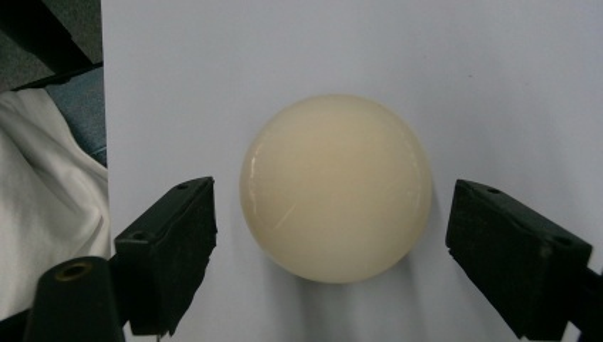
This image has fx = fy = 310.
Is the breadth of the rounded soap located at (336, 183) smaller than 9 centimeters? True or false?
True.
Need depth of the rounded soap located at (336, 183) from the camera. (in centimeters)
Approximately 9.6 centimeters.
